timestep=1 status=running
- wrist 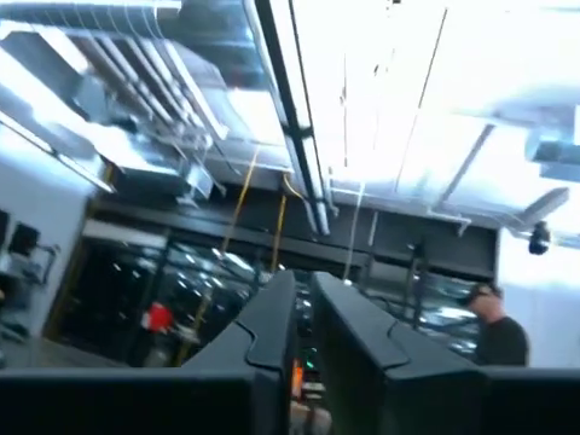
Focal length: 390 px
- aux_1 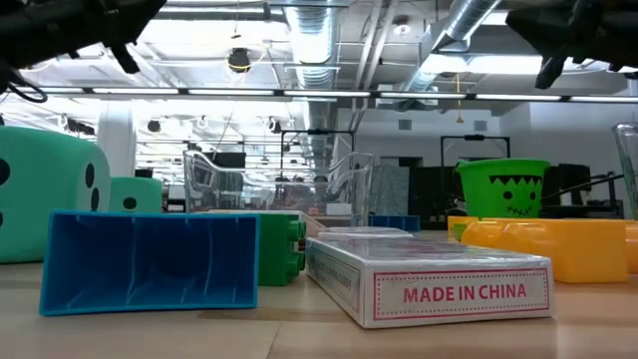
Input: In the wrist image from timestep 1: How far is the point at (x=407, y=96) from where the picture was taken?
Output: 2.98 m
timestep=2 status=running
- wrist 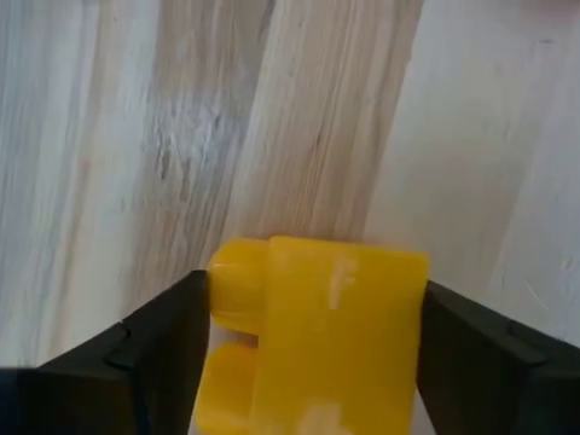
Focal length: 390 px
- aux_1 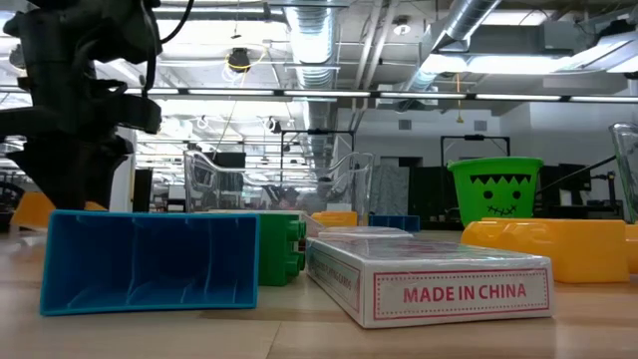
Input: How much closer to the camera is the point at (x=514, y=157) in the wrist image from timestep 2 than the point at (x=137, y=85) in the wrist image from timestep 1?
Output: 3.61 m
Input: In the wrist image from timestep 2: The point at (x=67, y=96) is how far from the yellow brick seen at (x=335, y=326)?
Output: 0.10 m
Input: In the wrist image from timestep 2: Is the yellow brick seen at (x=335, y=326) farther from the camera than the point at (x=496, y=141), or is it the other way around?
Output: the point at (x=496, y=141)
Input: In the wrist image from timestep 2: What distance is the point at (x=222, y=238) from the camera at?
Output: 0.12 m
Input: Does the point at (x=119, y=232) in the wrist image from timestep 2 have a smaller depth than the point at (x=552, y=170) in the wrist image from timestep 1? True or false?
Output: true
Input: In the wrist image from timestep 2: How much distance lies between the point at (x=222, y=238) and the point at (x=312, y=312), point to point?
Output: 0.04 m
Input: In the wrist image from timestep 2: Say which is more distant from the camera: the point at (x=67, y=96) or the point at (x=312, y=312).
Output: the point at (x=67, y=96)
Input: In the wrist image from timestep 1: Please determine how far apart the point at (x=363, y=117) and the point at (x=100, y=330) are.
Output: 4.12 m
